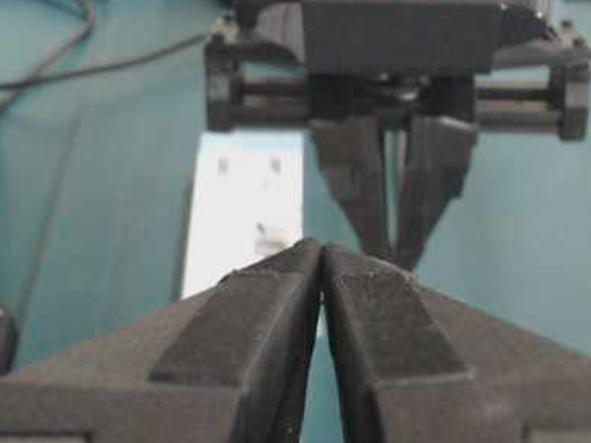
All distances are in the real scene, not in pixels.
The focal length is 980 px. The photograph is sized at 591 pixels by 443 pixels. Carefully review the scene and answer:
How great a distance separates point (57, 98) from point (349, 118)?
335mm

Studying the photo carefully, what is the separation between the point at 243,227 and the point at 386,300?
43.0 cm

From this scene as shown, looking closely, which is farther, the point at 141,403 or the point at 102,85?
the point at 102,85

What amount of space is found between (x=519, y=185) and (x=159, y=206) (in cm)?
21.5

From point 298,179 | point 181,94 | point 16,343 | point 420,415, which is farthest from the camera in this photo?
point 181,94

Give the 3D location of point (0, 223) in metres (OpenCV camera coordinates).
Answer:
(-0.167, 0.001, 0.568)

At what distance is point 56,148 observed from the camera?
24.05 inches

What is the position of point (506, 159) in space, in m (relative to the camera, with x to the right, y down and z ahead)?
(0.131, -0.038, 0.604)

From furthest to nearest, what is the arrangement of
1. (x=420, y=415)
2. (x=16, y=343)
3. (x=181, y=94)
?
(x=181, y=94) → (x=16, y=343) → (x=420, y=415)

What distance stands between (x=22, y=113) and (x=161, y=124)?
0.090m

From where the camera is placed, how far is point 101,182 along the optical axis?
1.934 feet

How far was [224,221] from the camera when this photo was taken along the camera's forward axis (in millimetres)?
548

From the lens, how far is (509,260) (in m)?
0.546

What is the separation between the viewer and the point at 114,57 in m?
0.671

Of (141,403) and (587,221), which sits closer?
(141,403)

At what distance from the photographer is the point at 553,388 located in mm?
81

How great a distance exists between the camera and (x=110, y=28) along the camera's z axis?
2.273 feet

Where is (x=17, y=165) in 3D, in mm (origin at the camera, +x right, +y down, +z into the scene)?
(-167, -34, 601)

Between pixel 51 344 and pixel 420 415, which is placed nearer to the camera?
pixel 420 415

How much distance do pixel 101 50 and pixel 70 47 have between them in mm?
23

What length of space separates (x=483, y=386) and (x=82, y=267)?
47.9 centimetres

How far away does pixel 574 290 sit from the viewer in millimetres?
531

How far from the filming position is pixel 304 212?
57.0 centimetres
